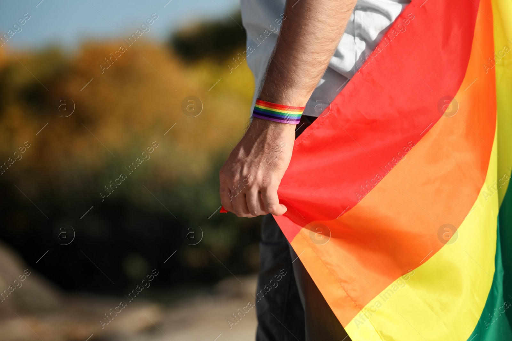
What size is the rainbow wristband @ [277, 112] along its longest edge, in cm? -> 6.0
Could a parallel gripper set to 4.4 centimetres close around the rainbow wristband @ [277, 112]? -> yes
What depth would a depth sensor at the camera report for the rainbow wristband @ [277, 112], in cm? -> 76.8
